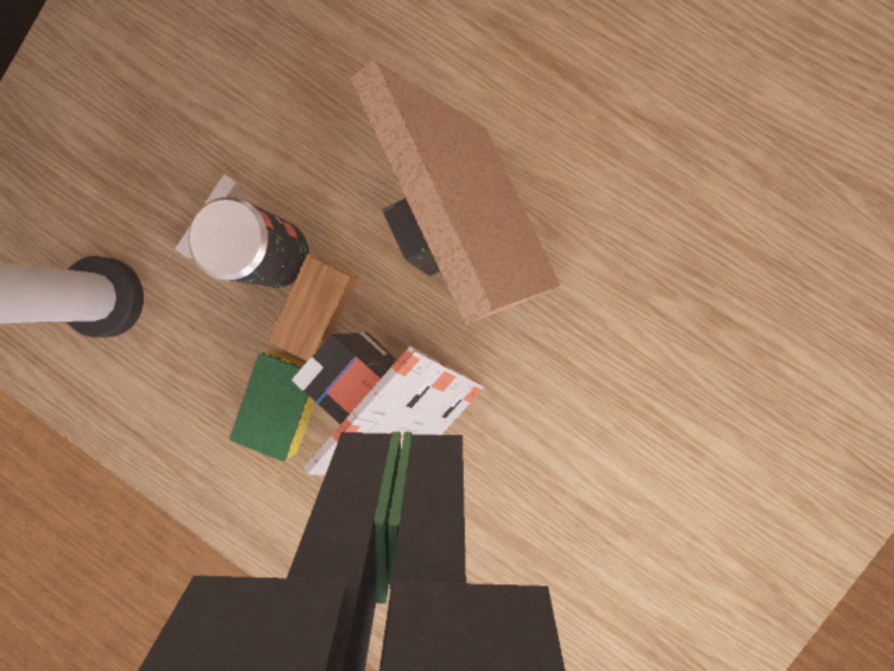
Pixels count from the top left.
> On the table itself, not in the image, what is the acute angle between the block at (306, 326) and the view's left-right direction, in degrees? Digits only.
64
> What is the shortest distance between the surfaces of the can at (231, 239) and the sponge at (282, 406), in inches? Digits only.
3
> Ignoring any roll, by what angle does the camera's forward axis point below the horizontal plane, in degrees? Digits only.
84
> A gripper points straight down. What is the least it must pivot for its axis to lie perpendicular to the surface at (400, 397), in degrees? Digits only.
65
